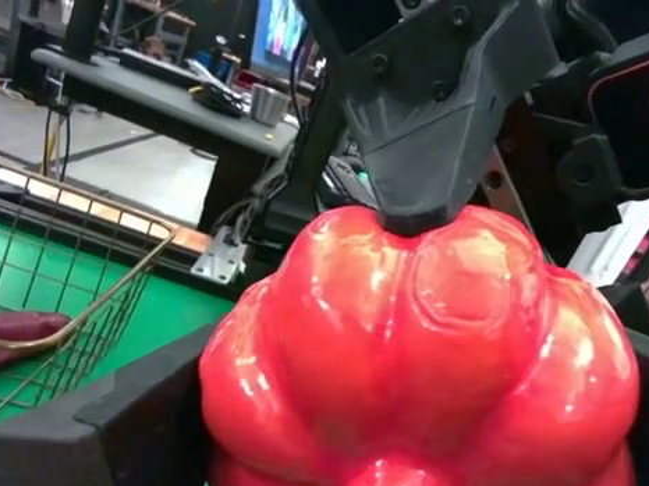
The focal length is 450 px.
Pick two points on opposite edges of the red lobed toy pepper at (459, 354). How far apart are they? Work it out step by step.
Real size ≈ 7.2 cm
Opposite edges: (204, 354), (632, 354)
Size in pixels = 632 − 204 = 428 px
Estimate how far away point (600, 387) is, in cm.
6.7
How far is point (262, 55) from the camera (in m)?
0.90
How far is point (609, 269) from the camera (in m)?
3.79
